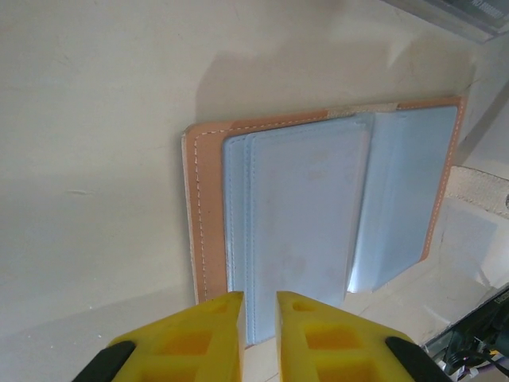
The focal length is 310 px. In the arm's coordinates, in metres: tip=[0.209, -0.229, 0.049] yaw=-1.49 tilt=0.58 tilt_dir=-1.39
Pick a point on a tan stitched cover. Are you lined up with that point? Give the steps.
Tan stitched cover: pixel (202, 139)
Going straight down, the gripper lands at: (211, 254)
Error right in the image ≈ 0.001 m
Error up in the image ≈ 0.044 m
Image right, in the arm's axes = (cos(yaw), sin(yaw)) = (cos(-1.49), sin(-1.49)) = (0.081, -0.997)
Image up, in the arm's axes = (-sin(yaw), cos(yaw)) = (0.997, 0.081)
Move = error right × image right + error up × image up = 0.001 × (0.081, -0.997) + 0.044 × (0.997, 0.081) = (0.044, 0.003) m
Target = tip + move = (0.209, -0.229) + (0.044, 0.003) = (0.253, -0.226) m
Distance to move = √(0.044² + 0.003²) = 0.044 m
Lined up (within 0.02 m)? 0.044 ≥ 0.02, so no
